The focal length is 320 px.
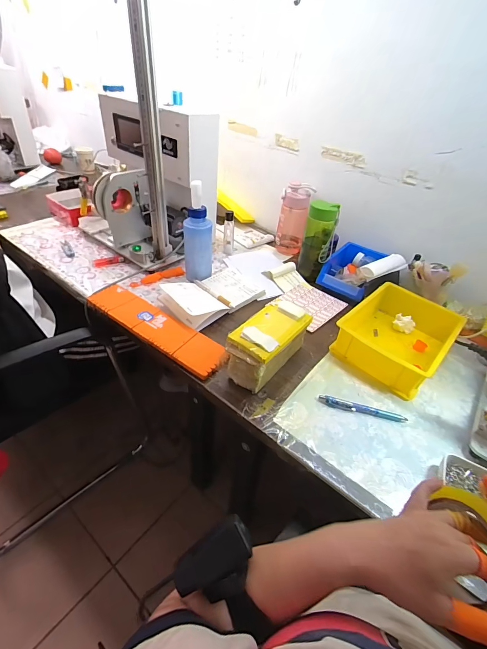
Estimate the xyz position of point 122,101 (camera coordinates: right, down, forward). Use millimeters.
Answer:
(-304, -558, 793)

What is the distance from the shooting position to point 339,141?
2.562 feet

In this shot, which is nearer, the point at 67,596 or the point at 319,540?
the point at 319,540

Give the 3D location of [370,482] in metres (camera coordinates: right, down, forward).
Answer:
(0.176, 0.218, 0.438)

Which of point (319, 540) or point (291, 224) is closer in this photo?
point (319, 540)

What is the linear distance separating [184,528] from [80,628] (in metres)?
0.312

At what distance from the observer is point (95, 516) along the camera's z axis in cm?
93.3

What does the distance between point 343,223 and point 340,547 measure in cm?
76.0

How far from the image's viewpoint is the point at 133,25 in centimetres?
54.2

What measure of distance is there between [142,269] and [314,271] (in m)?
0.431

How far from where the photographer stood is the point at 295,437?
0.479 m

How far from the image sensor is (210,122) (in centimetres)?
71.0

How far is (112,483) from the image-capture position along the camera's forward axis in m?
1.001

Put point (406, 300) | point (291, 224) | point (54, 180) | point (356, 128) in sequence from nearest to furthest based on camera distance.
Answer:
point (406, 300) → point (356, 128) → point (291, 224) → point (54, 180)

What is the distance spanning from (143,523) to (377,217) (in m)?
1.083

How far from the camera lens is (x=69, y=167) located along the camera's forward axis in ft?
4.710

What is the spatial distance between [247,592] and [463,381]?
20.54 inches

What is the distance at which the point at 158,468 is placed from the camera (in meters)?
1.053

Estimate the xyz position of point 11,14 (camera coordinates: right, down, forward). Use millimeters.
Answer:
(-995, -1335, 1361)

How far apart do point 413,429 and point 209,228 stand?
56.0cm

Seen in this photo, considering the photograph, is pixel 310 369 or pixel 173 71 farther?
pixel 173 71

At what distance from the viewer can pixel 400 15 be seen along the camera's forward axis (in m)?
0.632

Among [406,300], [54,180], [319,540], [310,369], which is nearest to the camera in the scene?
[319,540]
